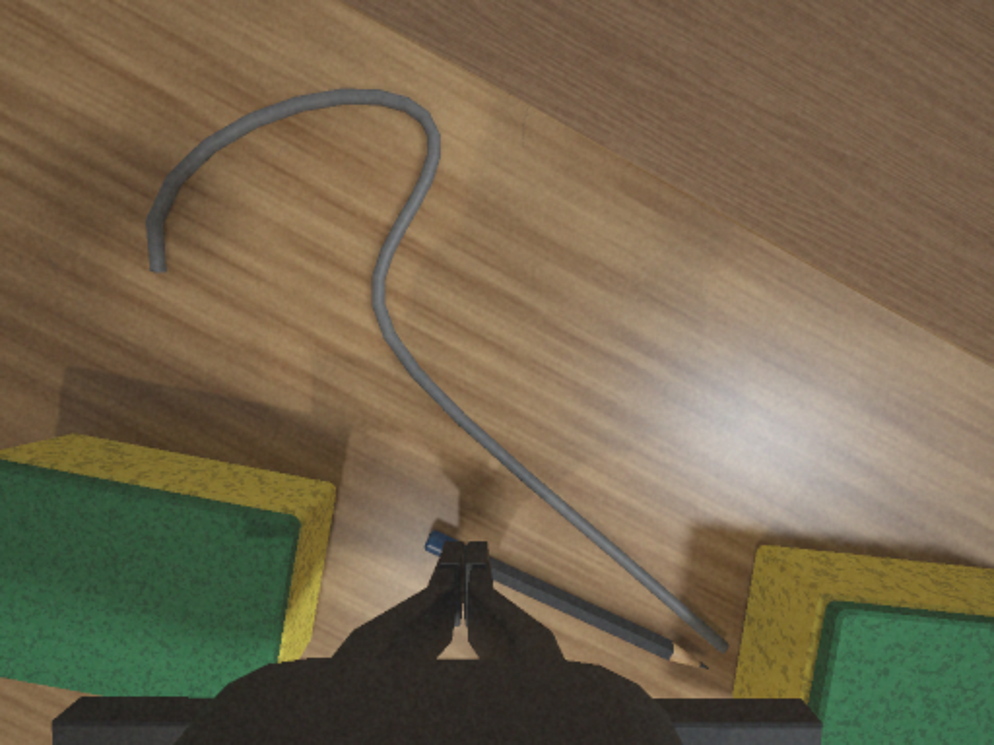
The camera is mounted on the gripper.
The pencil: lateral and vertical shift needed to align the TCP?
38mm right and 19mm down
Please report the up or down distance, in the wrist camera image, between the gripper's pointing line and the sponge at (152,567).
11mm up
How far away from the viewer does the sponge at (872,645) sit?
117mm
